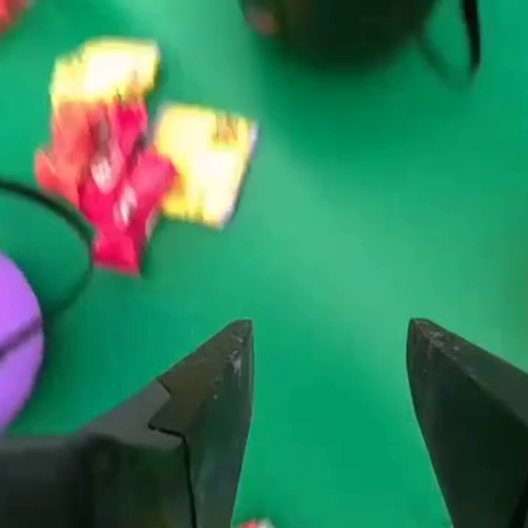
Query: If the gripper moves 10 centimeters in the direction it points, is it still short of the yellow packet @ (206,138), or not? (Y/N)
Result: Y
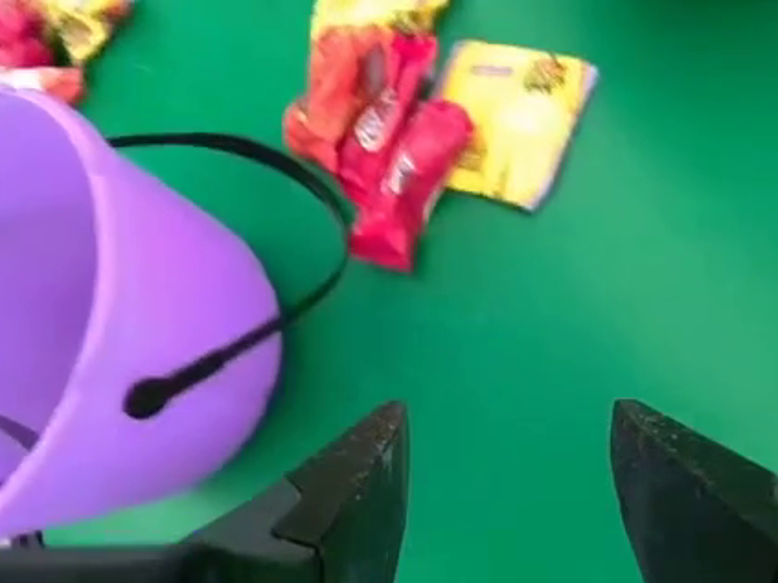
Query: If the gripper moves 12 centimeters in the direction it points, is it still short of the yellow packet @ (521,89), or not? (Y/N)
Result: Y
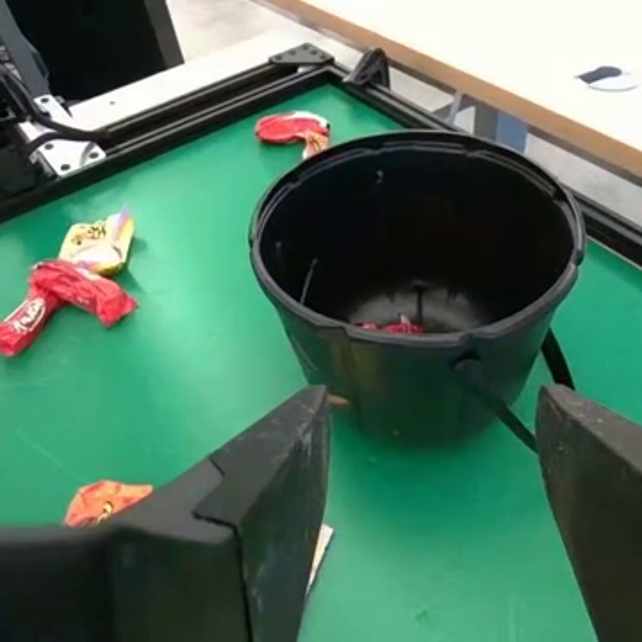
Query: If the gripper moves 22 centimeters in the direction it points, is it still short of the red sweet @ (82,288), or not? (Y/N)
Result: Y
